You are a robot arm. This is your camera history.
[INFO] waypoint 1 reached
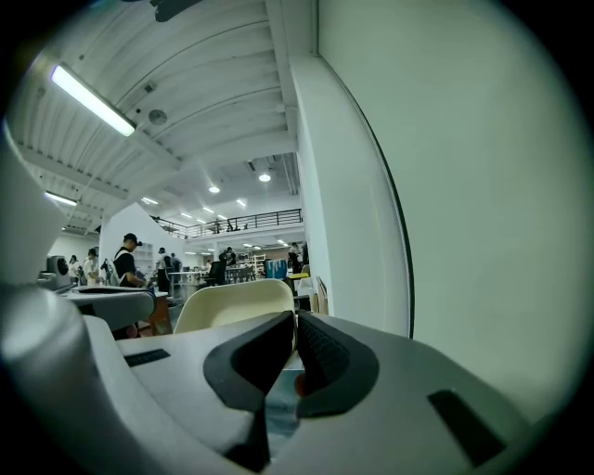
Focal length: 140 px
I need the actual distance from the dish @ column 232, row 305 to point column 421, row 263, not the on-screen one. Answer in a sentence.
From the dish @ column 232, row 305 to point column 421, row 263 it is 43.7 centimeters.
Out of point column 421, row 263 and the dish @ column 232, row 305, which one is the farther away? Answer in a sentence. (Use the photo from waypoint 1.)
Depth comparison of point column 421, row 263 and the dish @ column 232, row 305: the farther is point column 421, row 263.
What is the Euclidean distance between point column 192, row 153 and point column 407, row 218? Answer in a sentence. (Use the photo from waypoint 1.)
From point column 192, row 153 to point column 407, row 218 it is 280.9 centimeters.
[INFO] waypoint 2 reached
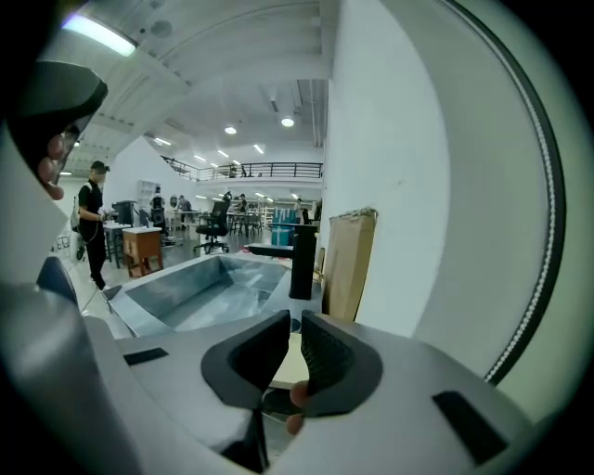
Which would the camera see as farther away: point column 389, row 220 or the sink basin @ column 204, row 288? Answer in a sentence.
Comparing how far point column 389, row 220 and the sink basin @ column 204, row 288 are from the camera, the farther is the sink basin @ column 204, row 288.
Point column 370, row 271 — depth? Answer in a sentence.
The distance from the camera to point column 370, row 271 is 14.1 centimeters.
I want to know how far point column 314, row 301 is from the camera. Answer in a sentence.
The distance between the camera and point column 314, row 301 comes out to 29.1 centimeters.
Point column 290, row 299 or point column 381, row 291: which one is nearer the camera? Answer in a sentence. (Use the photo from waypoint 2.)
For point column 290, row 299 versus point column 381, row 291, closer to the camera is point column 381, row 291.
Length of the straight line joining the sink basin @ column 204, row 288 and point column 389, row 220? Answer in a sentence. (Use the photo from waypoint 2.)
Measured point to point, the sink basin @ column 204, row 288 and point column 389, row 220 are 62.8 centimeters apart.
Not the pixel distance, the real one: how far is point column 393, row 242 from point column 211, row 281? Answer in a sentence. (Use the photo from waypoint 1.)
Point column 393, row 242 and point column 211, row 281 sit about 317.3 centimeters from each other.
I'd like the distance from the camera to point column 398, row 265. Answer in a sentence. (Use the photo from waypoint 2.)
From the lens, point column 398, row 265 is about 9.2 centimeters away.
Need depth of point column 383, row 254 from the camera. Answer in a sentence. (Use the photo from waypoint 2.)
From where the picture was taken, point column 383, row 254 is about 11.8 centimeters away.
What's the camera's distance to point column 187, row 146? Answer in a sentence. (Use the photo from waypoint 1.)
From where the picture was taken, point column 187, row 146 is about 156.8 centimeters away.
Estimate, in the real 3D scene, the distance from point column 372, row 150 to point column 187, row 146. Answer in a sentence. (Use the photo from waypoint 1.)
The straight-line distance between point column 372, row 150 and point column 187, row 146 is 251.5 centimeters.
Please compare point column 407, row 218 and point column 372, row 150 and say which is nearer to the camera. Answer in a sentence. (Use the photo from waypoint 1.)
Between point column 372, row 150 and point column 407, row 218, the nearer to the camera turns out to be point column 407, row 218.
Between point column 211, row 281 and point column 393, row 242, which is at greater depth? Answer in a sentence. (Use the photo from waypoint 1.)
Comparing how far point column 211, row 281 and point column 393, row 242 are from the camera, the farther is point column 211, row 281.
